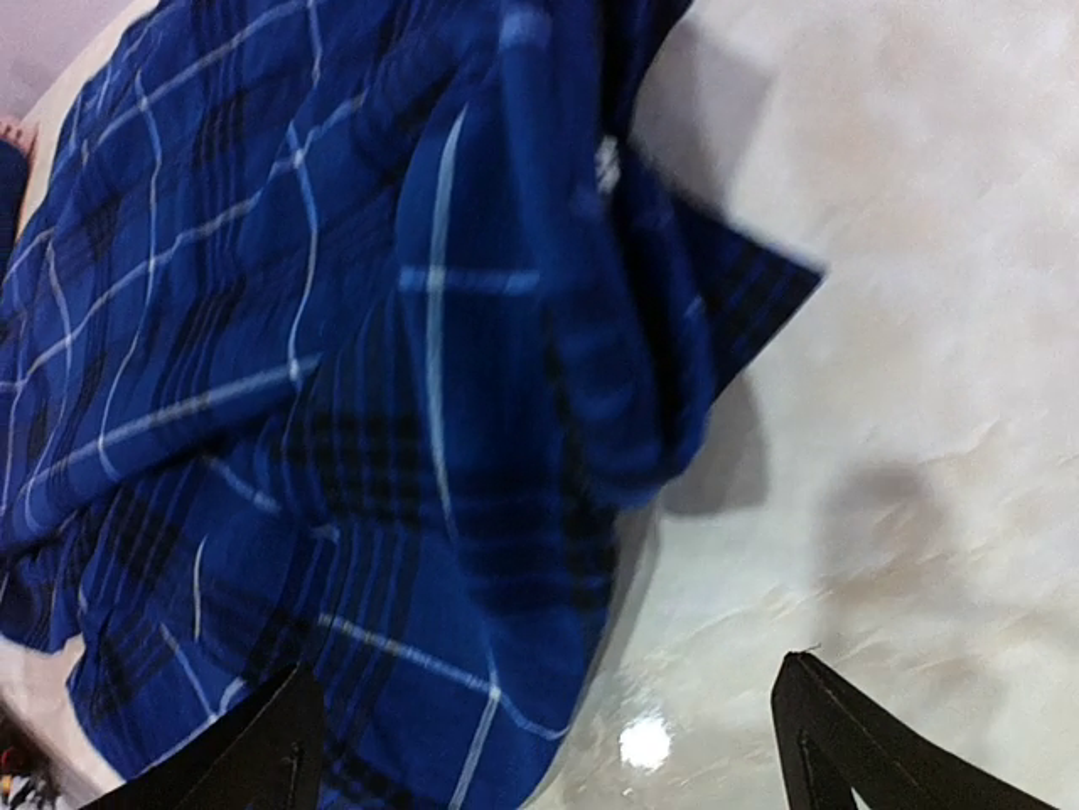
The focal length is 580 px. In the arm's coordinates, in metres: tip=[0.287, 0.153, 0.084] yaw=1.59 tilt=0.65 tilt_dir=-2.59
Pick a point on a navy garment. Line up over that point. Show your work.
Navy garment: pixel (349, 363)
Going straight down, the gripper lands at: (637, 606)
Gap right in the image ≈ -0.077 m
Gap up in the image ≈ 0.074 m
Image right, in the arm's axes = (cos(yaw), sin(yaw)) = (cos(1.59), sin(1.59)) = (-0.019, 1.000)
Image up, in the arm's axes = (-sin(yaw), cos(yaw)) = (-1.000, -0.019)
Move = gap right × image right + gap up × image up = -0.077 × (-0.019, 1.000) + 0.074 × (-1.000, -0.019) = (-0.073, -0.078) m
New position = tip + move = (0.287, 0.153) + (-0.073, -0.078) = (0.214, 0.075) m
Length of the move = √((-0.073)² + (-0.078)²) = 0.107 m
Already lined up (within 0.02 m)? 0.107 ≥ 0.02, so no
